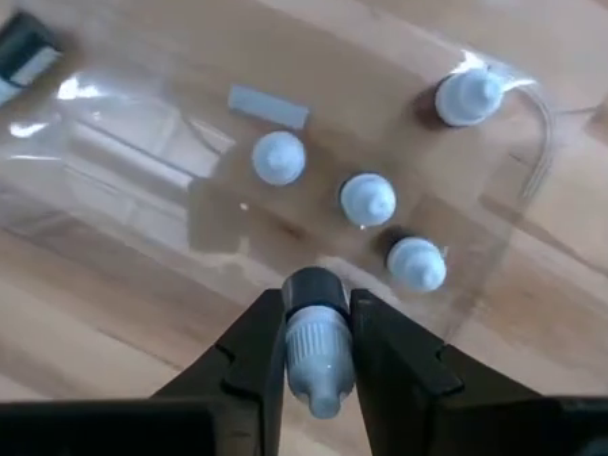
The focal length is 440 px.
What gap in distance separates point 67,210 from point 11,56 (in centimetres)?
6.4

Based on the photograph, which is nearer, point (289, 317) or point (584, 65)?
point (289, 317)

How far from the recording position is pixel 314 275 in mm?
120

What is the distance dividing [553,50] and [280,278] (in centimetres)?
14.3

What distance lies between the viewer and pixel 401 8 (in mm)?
175

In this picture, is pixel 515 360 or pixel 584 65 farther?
pixel 515 360

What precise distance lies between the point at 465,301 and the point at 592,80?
0.335 feet

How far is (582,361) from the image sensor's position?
0.661 feet

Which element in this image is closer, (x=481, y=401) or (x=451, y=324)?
(x=481, y=401)

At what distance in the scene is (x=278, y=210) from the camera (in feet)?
0.616

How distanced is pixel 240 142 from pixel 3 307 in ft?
0.440

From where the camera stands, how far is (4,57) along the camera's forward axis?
0.514 feet

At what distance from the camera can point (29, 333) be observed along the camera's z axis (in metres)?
0.196

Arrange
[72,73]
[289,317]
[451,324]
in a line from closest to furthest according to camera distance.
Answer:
[289,317] < [72,73] < [451,324]

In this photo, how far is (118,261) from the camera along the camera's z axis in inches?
7.51

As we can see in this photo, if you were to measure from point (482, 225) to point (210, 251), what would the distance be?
0.117 m

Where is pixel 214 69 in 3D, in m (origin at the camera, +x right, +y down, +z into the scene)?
(-0.037, -0.065, 0.178)

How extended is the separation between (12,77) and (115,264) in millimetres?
84

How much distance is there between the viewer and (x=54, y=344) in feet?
0.646

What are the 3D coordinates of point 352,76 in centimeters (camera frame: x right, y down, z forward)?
(1.9, -6.1, 17.9)

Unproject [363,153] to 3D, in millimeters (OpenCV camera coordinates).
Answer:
(24, -31, 184)

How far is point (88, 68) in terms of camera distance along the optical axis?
17.7 centimetres

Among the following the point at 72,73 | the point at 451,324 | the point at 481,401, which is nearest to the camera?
the point at 481,401
